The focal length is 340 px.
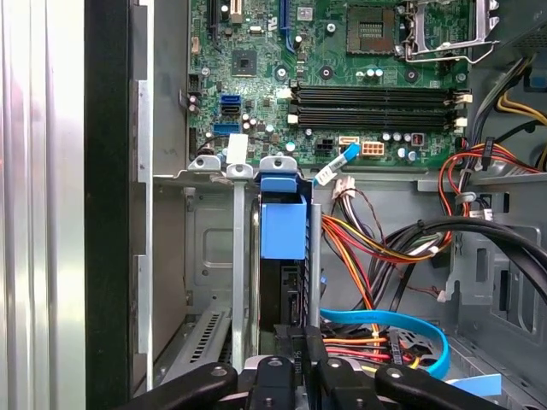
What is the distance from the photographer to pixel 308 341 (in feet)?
0.45

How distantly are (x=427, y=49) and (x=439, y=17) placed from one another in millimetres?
37

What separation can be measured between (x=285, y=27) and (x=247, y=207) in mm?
195

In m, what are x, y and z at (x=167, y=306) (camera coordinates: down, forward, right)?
(0.069, 0.241, -0.076)

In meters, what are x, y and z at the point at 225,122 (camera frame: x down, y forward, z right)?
(-0.076, 0.294, -0.042)

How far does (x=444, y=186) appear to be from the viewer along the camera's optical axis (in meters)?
0.29

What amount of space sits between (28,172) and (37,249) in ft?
0.24

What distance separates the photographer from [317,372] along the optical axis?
11.2cm

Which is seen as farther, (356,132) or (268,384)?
(356,132)

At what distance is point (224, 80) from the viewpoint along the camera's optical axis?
0.963ft

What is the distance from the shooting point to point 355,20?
292 mm

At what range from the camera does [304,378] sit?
13.0cm

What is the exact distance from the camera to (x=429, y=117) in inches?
11.38

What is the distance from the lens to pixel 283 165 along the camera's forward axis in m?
0.15

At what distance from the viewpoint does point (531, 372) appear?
22.0 centimetres

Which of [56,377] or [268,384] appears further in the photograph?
[56,377]

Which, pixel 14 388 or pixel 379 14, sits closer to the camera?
pixel 379 14

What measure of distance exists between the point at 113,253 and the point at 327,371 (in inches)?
3.88

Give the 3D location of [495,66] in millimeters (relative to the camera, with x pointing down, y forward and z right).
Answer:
(-130, 302, 200)

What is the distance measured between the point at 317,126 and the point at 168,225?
0.15m

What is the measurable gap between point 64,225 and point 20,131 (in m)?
0.10

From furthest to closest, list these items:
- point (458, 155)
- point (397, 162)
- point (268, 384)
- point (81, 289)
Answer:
point (81, 289) → point (397, 162) → point (458, 155) → point (268, 384)

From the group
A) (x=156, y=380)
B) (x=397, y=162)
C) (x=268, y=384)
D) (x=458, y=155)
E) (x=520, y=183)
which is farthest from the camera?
(x=397, y=162)
